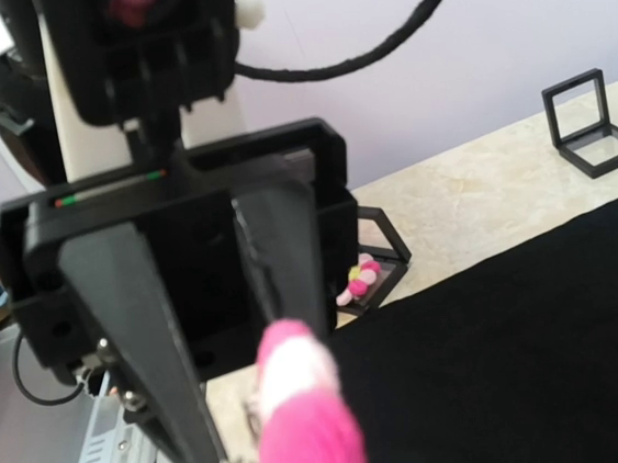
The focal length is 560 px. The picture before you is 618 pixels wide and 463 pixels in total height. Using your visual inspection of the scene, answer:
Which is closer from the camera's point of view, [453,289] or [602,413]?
[602,413]

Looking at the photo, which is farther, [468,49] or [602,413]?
[468,49]

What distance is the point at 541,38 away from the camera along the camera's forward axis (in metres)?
0.66

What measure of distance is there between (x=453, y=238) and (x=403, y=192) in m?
0.12

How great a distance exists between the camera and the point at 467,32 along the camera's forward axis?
0.65 m

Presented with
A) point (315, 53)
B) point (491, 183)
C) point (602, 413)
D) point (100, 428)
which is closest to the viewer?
point (602, 413)

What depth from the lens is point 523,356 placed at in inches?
14.90

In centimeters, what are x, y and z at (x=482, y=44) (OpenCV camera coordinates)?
(21.4, -23.1, 65.7)

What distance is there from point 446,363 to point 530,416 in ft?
0.27

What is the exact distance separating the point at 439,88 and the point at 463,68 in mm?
39

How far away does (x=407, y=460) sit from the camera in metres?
0.35

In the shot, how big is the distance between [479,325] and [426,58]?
37.4 cm

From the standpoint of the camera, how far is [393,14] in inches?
25.00

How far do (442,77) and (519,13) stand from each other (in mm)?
125

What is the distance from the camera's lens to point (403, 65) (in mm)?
665

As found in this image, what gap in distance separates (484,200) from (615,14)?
1.116 feet

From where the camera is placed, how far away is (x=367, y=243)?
559 millimetres

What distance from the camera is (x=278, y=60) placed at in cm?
65.4

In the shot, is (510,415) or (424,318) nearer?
(510,415)

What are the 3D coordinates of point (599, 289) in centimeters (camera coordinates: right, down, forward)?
(22.1, 4.3, 39.7)

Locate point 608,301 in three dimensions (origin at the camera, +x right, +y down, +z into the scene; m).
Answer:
(0.221, 0.051, 0.383)

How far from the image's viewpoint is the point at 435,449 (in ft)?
1.14

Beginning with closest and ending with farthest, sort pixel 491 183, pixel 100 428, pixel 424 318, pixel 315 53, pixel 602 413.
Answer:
1. pixel 602 413
2. pixel 424 318
3. pixel 100 428
4. pixel 491 183
5. pixel 315 53
